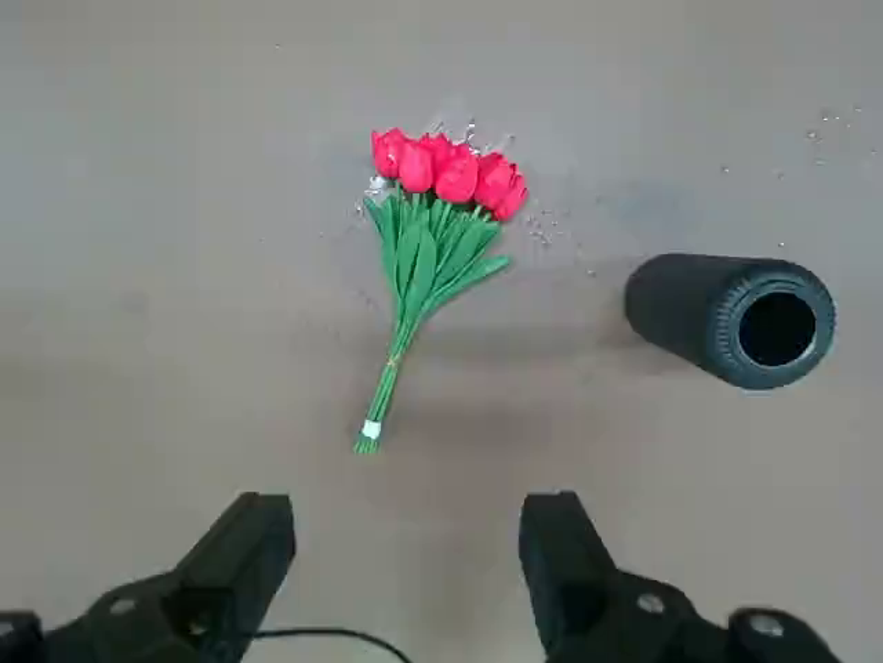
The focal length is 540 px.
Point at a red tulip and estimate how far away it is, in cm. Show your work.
Location: (388, 144)
Edges: (389, 130), (389, 177)
Span in pixels = 177 - 130 = 47 px
Physical span: about 4.3 cm
Depth = focal length * physical span / span in pixels = 540 * 4.3 / 47 = 49.4 cm
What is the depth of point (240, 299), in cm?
56.0
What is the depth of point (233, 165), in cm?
53.7
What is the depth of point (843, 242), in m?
0.54
